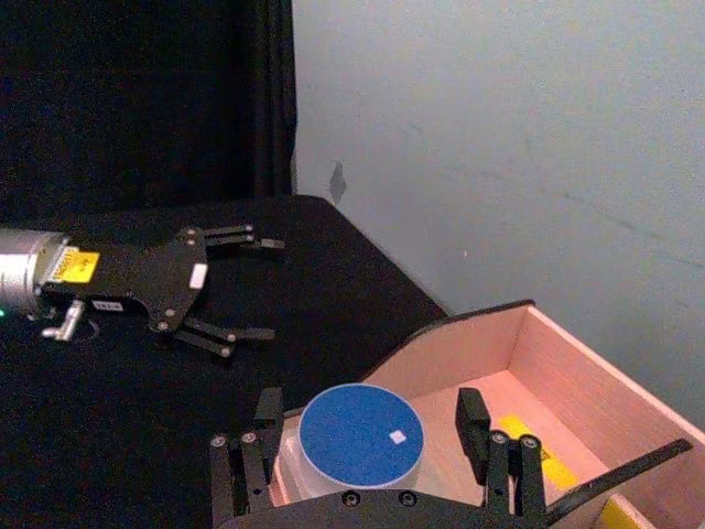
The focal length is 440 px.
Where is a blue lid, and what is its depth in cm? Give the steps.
Position in the image: (360, 434)
Edge pixels: (300, 435), (422, 435)
Size in the image = 422 - 300 = 122 px
Real size ≈ 5.0 cm
Depth = focal length × real size / size in the image = 440 × 5.0 / 122 = 18.0 cm
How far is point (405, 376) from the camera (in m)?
0.262
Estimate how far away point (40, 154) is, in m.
0.707
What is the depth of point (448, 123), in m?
0.457
